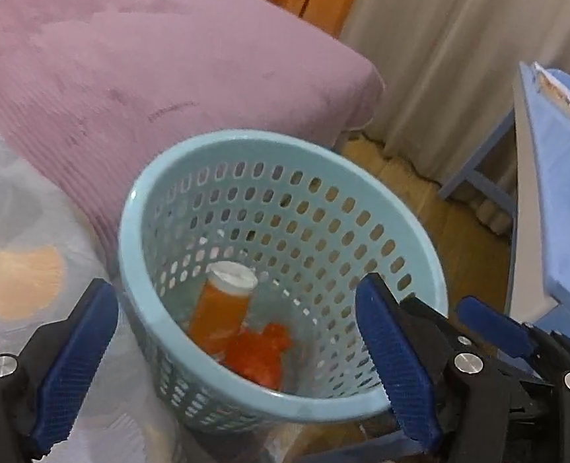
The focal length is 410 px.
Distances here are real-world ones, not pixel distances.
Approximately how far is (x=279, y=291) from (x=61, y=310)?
1.080 ft

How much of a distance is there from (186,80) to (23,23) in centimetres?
41.3

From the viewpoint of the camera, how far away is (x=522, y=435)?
73mm

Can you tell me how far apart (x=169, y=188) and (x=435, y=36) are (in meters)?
1.571

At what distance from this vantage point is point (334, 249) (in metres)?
0.440

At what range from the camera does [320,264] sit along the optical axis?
0.457m

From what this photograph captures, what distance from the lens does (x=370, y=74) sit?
115.3cm

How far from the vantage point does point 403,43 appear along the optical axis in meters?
1.559

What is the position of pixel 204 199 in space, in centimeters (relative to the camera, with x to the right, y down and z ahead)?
(-7.7, -3.1, 38.2)

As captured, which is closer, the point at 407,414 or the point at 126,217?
the point at 407,414

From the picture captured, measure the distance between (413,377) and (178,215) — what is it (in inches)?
12.26

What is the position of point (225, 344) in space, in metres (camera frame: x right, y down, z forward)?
(-0.065, 0.130, 0.448)

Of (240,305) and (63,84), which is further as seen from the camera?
(63,84)

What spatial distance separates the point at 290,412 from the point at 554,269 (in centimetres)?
33.7

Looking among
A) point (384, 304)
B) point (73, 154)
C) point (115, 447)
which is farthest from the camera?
point (73, 154)

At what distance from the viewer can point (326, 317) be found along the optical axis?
0.460 meters

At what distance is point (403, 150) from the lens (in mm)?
1842

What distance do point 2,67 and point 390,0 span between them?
4.907 ft

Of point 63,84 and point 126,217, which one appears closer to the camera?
point 126,217

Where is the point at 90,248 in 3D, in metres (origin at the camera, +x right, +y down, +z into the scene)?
(-0.116, 0.013, 0.224)

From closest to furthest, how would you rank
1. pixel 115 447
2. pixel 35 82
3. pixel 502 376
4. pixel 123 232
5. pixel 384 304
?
pixel 502 376
pixel 384 304
pixel 115 447
pixel 123 232
pixel 35 82

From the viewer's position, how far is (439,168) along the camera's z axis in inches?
70.62

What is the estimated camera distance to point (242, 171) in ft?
1.262
